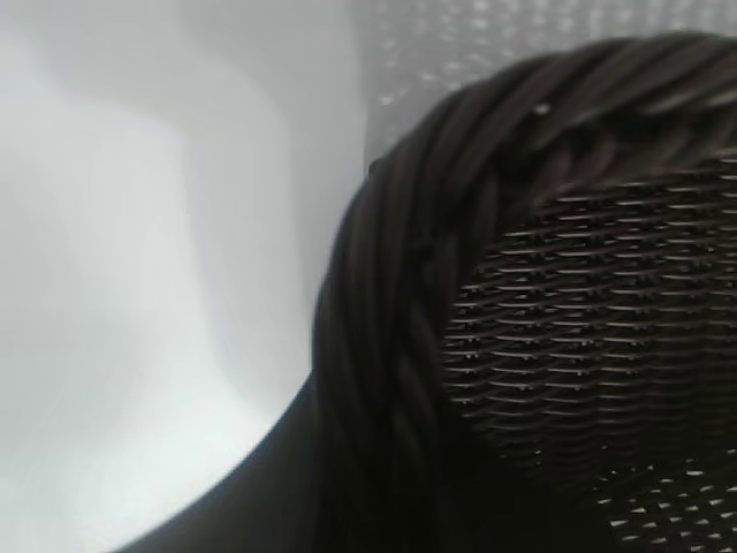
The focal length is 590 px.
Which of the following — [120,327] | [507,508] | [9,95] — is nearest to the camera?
[507,508]

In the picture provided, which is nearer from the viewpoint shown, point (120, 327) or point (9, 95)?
point (9, 95)

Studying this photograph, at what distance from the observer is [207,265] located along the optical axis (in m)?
0.20

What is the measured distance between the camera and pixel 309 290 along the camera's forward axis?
208mm

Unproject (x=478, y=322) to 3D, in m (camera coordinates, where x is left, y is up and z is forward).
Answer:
(-0.036, -0.021, 0.209)

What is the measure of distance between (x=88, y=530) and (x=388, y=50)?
0.648 feet

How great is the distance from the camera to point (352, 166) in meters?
0.20

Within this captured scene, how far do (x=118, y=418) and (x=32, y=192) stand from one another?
3.16 inches

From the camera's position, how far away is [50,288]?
0.618ft

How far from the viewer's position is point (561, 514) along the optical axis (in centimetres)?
6.9

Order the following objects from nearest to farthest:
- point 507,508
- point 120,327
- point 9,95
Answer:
point 507,508, point 9,95, point 120,327

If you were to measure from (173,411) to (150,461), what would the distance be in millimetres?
21

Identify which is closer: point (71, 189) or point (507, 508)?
point (507, 508)

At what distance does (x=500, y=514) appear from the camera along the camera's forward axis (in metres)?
0.07

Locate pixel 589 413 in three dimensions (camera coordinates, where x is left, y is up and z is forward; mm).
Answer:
(-77, -55, 216)

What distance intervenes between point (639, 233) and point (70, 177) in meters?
0.18

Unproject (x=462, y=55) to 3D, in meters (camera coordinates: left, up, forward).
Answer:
(-0.029, 0.068, 0.197)

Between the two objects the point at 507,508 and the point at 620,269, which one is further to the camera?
the point at 620,269

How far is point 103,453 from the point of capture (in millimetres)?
208

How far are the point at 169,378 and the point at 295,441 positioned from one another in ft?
0.44

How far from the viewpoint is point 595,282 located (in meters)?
0.21

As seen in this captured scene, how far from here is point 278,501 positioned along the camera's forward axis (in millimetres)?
69

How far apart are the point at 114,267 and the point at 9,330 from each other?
38 millimetres
